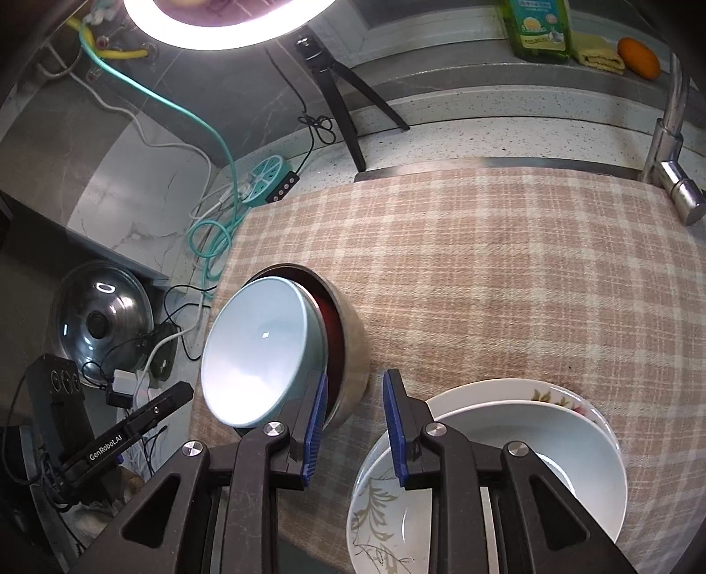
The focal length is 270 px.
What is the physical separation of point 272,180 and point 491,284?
0.394 metres

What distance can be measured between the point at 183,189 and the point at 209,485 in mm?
630

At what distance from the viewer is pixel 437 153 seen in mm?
309

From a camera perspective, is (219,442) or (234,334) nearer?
(234,334)

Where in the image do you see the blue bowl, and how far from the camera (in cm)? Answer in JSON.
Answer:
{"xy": [260, 349], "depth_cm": 17.5}

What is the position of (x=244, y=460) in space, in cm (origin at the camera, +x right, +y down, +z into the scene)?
(-3.1, 4.3, 6.3)

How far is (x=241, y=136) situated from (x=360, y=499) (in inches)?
23.85

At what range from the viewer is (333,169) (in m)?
0.397

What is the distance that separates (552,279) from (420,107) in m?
0.306

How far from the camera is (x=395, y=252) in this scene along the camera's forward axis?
0.820 ft

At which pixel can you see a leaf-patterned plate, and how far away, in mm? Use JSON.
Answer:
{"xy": [388, 508], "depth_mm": 148}

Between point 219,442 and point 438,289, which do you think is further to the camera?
point 219,442

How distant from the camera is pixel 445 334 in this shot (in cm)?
20.3

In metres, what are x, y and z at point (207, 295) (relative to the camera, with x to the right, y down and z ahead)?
(-0.267, -0.019, 0.447)

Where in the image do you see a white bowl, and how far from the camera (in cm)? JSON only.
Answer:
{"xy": [535, 428], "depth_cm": 12.4}

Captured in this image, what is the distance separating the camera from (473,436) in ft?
0.461

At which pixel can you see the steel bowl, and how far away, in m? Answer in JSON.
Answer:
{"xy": [353, 349], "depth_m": 0.167}

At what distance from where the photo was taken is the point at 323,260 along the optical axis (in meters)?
0.290

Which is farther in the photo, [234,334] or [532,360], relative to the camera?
[234,334]

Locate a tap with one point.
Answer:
[671,145]

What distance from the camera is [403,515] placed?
148mm

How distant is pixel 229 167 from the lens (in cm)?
54.1

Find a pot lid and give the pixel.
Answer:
[100, 310]
